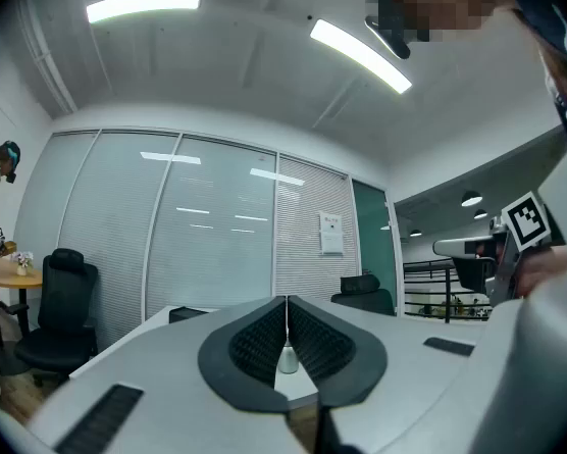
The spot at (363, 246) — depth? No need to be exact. 184 centimetres from the camera.
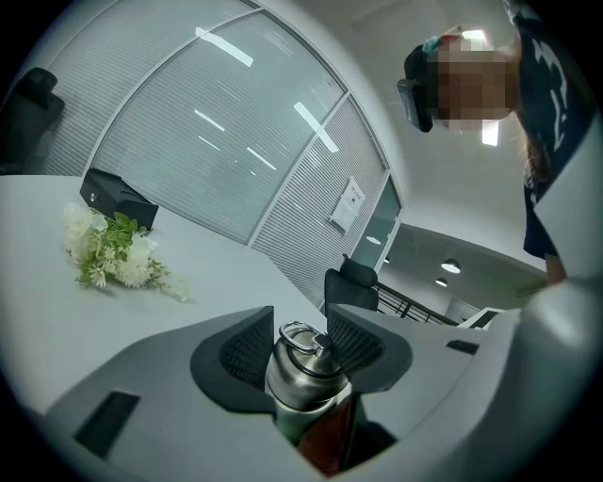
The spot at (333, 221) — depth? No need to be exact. 124 centimetres from the camera.
